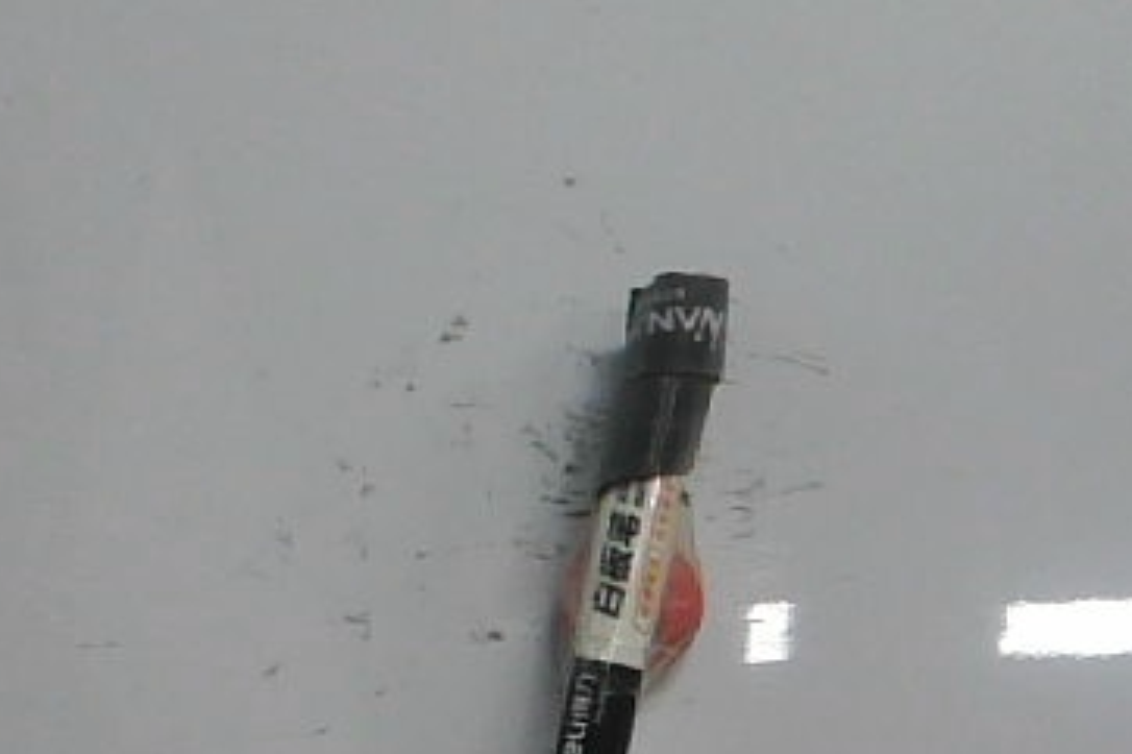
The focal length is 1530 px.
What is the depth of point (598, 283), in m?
0.334
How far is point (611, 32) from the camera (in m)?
0.339
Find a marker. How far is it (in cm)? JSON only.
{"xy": [680, 314], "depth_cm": 29.5}
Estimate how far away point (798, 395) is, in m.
0.329
